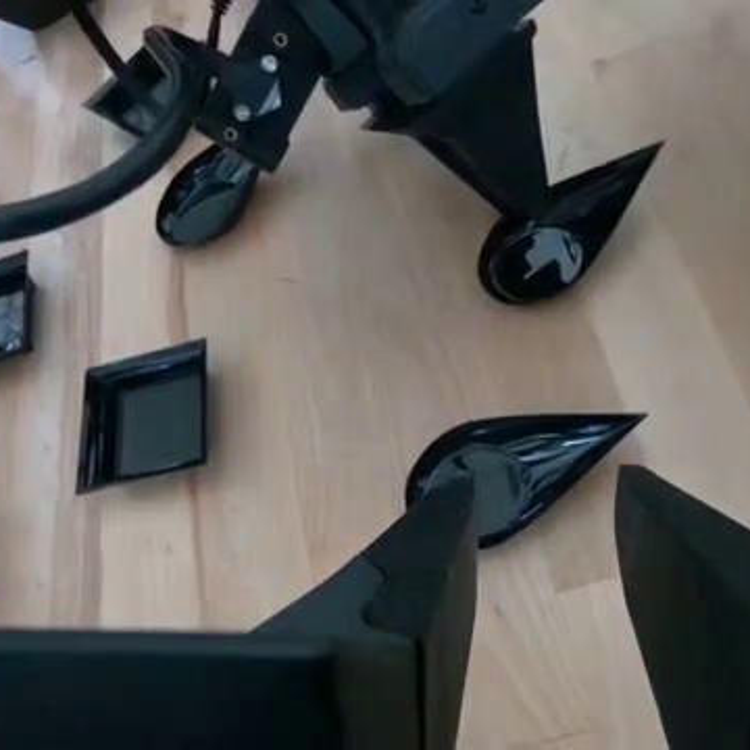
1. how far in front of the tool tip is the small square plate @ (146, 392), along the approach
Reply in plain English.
Depth-wise, along the approach, the small square plate @ (146, 392) lies in front of the fingers by 19.4 centimeters.
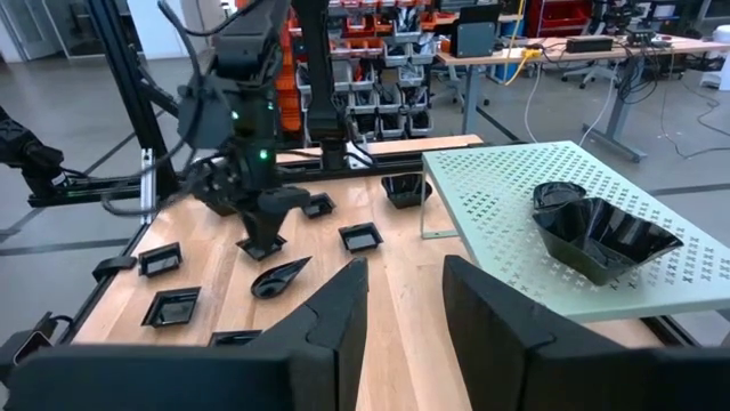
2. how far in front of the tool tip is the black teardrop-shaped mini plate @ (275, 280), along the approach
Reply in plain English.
Depth-wise, along the approach, the black teardrop-shaped mini plate @ (275, 280) lies in front of the fingers by 36.0 centimeters.
